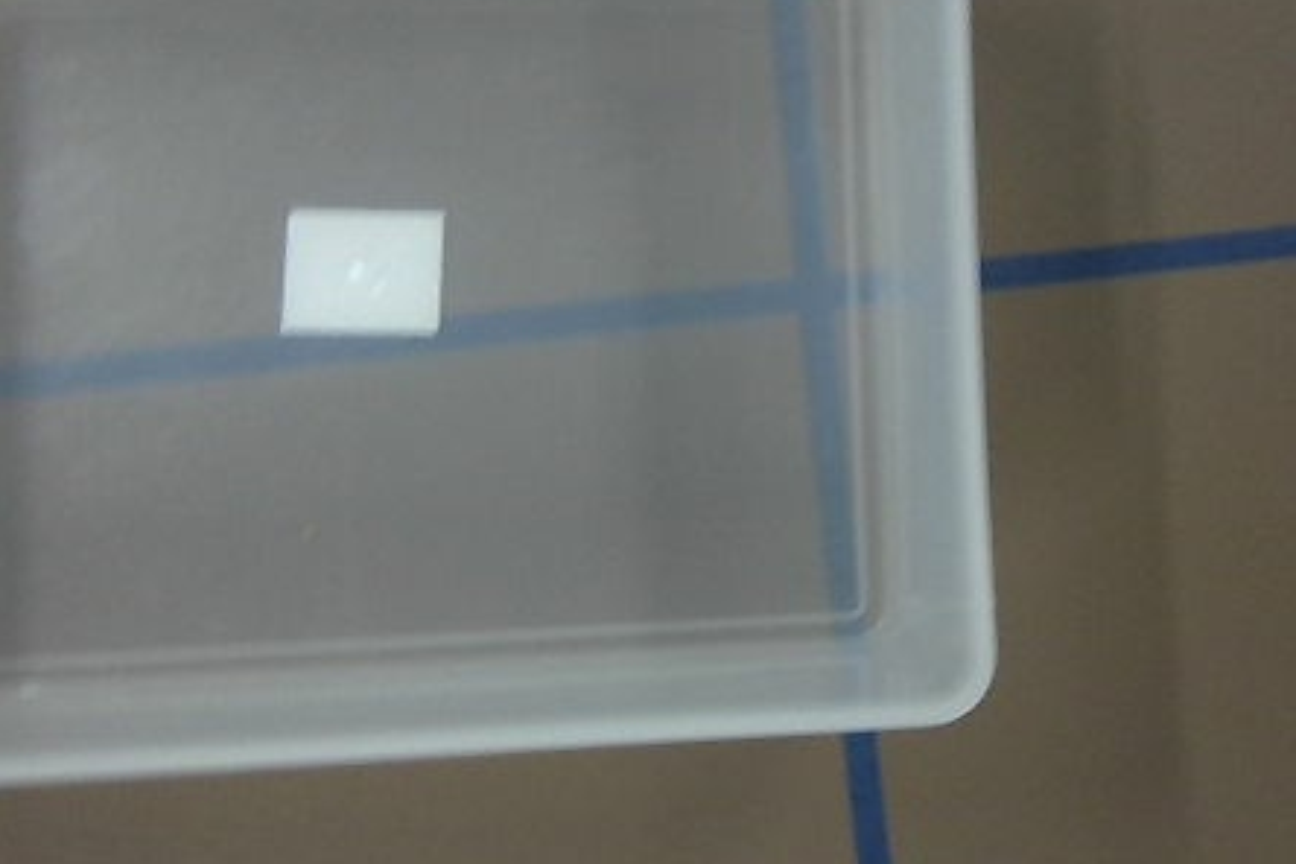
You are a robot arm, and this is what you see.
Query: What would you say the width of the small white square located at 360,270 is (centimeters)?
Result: 4.6cm
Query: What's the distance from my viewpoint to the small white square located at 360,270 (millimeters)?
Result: 402mm
